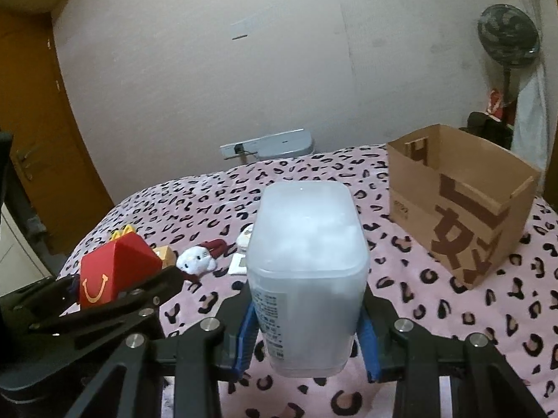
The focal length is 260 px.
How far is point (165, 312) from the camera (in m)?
0.390
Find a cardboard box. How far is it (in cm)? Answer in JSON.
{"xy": [461, 192], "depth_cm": 28.2}
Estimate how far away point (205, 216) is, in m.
0.629
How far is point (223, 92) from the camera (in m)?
1.283
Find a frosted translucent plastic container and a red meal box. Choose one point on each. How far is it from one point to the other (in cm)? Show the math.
Frosted translucent plastic container: pixel (307, 258), depth ~ 7.8 cm
Red meal box: pixel (125, 260), depth ~ 12.1 cm
Offset across the image ~ 10.5 cm
Depth offset = 12.1 - 7.8 = 4.3 cm
Total distance = sqrt(offset across the image**2 + depth offset**2) = sqrt(10.5**2 + 4.3**2) = 11.3 cm
